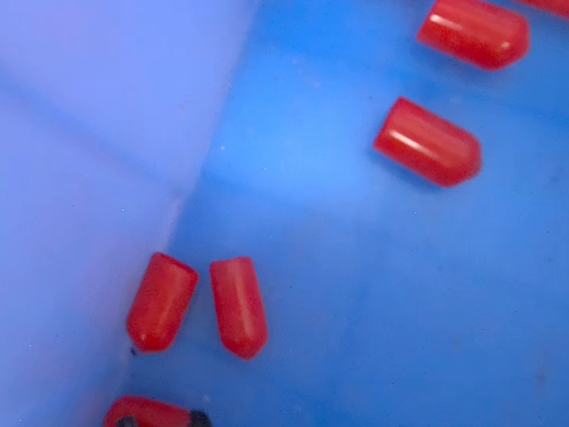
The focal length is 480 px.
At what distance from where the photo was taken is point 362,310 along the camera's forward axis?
0.108m

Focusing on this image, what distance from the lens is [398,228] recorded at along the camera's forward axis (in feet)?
0.360

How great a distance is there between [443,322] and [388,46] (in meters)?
0.055

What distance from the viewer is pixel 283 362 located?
0.353ft

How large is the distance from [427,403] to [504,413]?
0.043 feet

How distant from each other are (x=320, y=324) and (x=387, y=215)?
0.026 metres

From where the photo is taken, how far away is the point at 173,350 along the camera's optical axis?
0.350 ft

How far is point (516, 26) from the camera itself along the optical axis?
10.7cm

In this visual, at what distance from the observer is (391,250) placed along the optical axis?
0.109 metres

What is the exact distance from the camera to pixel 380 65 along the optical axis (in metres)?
0.112

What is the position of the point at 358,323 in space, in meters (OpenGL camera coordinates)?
(0.014, -0.021, -0.108)

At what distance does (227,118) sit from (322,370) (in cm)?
5.5

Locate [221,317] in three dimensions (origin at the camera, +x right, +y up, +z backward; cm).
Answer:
(-1.5, -2.1, -10.5)

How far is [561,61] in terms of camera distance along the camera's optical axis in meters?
0.111

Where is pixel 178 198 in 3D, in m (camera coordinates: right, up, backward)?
(-0.024, 0.003, -0.105)

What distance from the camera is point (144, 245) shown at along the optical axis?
0.318 ft

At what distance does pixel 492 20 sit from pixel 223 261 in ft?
0.235

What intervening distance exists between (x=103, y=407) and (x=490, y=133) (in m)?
0.098
